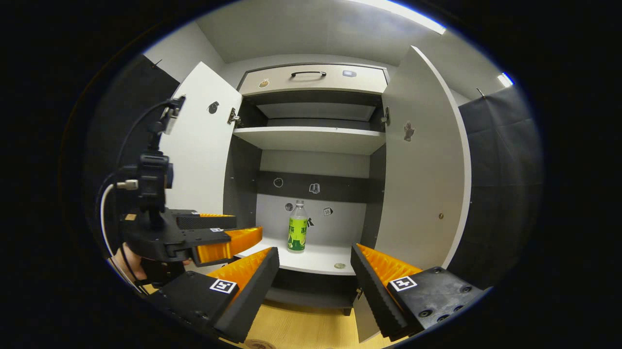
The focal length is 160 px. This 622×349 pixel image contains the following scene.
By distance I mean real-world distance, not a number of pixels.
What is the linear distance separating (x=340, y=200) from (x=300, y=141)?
1.034 ft

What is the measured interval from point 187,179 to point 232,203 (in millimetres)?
228

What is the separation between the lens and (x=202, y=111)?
0.968ft

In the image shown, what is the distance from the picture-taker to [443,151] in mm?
149

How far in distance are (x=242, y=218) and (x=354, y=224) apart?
467mm

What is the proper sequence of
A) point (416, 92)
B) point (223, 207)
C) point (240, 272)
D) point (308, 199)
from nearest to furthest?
point (240, 272) < point (416, 92) < point (223, 207) < point (308, 199)

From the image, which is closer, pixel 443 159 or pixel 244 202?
pixel 443 159

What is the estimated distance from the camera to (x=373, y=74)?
1.329 feet

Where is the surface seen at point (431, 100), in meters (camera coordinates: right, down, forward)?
(0.185, -0.133, 0.160)

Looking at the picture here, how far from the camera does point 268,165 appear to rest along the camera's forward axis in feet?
2.245

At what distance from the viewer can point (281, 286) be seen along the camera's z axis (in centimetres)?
49.2

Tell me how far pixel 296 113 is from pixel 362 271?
692 mm

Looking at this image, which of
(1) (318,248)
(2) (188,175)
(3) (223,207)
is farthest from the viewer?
(1) (318,248)

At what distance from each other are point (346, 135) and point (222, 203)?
0.451m

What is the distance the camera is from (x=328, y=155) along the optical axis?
0.655m

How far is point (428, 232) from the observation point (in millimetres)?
160

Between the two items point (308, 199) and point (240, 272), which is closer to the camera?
point (240, 272)

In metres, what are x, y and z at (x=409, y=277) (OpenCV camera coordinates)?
(0.061, 0.071, 0.060)

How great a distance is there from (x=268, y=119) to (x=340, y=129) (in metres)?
0.459

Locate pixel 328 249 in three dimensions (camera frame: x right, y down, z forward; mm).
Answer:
(69, 334, 540)

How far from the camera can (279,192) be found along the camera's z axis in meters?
0.665

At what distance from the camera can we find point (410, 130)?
0.247 m

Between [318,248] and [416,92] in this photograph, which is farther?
[318,248]
